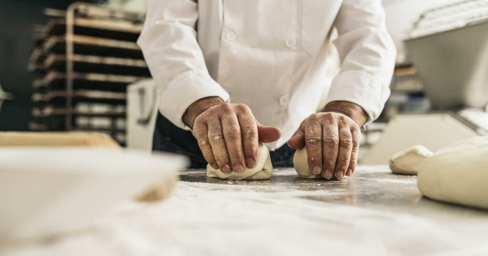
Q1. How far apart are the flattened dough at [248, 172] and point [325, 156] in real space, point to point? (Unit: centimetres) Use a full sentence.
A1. The direct distance between the flattened dough at [248, 172] and point [325, 156] works out to 11.5 cm.

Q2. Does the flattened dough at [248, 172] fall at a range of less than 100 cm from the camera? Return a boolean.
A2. True

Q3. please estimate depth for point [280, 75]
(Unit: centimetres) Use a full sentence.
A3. The distance between the lens and point [280, 75] is 108.3 cm.

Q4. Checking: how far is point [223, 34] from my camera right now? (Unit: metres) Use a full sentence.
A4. The distance between the lens and point [223, 34] is 1.030 m.

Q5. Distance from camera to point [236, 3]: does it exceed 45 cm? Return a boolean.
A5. True

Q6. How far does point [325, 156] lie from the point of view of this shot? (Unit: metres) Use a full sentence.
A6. Relative to the camera, point [325, 156] sits at a depth of 0.817 m.

